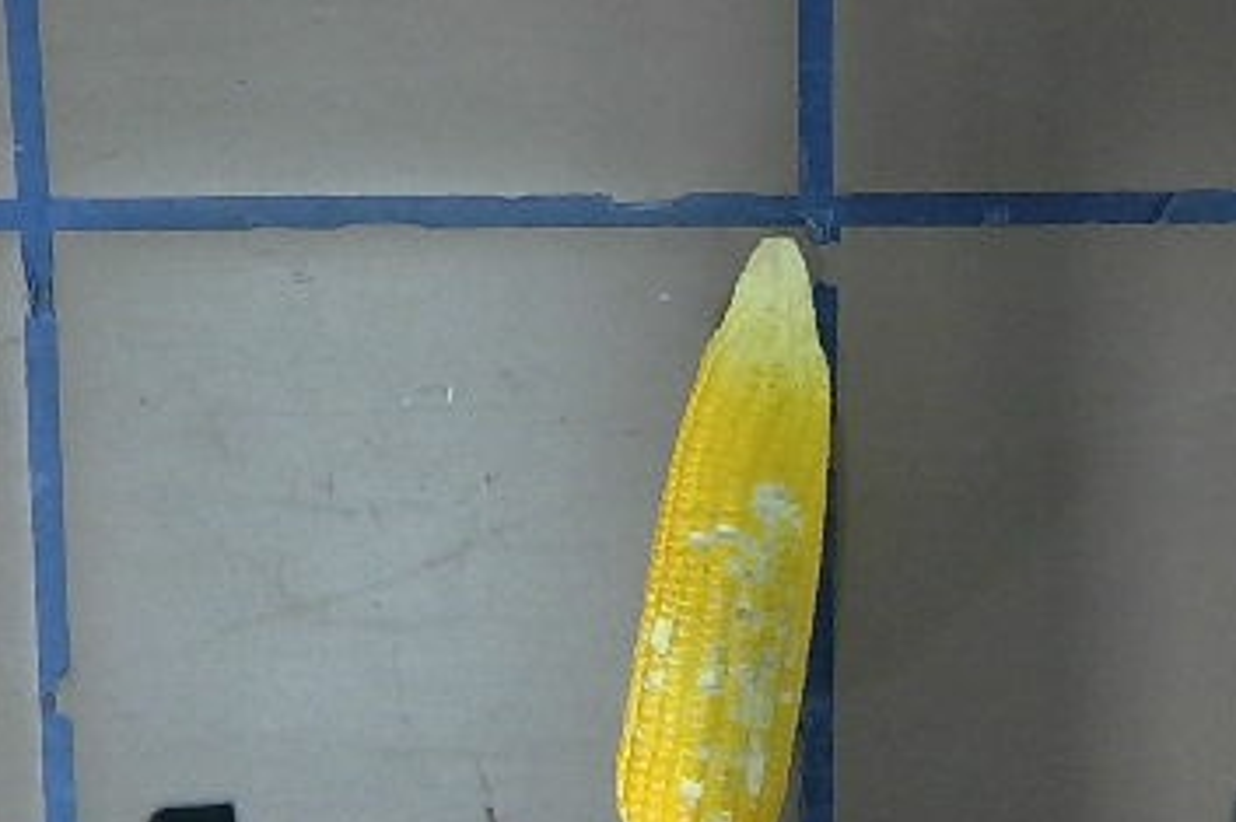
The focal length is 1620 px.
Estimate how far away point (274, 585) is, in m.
0.51
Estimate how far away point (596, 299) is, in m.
0.50
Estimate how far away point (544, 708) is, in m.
0.51
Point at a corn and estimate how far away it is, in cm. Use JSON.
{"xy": [723, 634], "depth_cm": 46.0}
